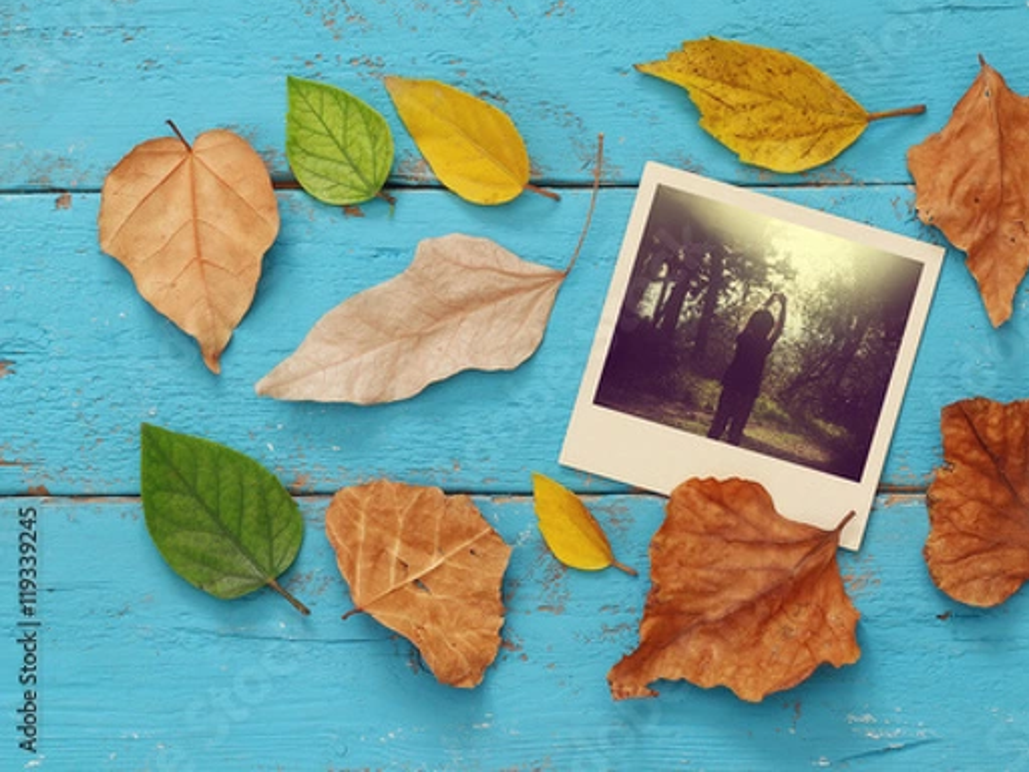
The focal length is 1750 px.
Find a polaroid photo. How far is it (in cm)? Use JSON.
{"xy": [750, 348], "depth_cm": 58.2}
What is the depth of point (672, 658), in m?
0.570
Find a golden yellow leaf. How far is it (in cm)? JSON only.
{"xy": [766, 103], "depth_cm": 57.9}
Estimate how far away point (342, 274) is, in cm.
58.7
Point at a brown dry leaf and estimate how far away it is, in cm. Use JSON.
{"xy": [425, 324], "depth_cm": 57.6}
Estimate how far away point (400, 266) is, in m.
0.586
